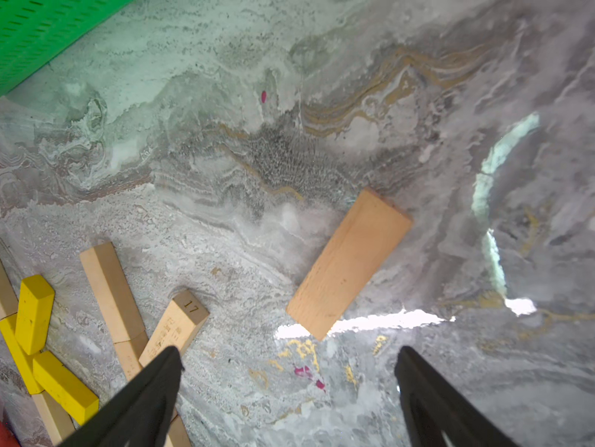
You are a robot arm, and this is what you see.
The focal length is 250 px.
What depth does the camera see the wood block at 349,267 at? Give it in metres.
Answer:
0.118 m
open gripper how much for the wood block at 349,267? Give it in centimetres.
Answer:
2.5 cm
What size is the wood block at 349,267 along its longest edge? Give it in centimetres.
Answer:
7.3 cm
